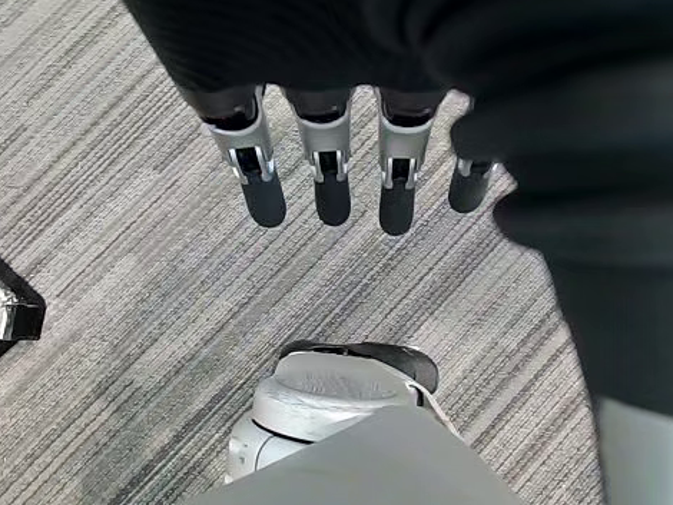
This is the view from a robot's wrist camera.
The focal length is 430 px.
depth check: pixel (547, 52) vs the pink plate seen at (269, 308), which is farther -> I don't see the pink plate anywhere in the frame.
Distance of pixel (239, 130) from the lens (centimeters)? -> The depth is 13.5 centimetres.
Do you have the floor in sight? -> Yes
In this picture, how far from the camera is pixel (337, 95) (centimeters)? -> The depth is 13.0 centimetres.
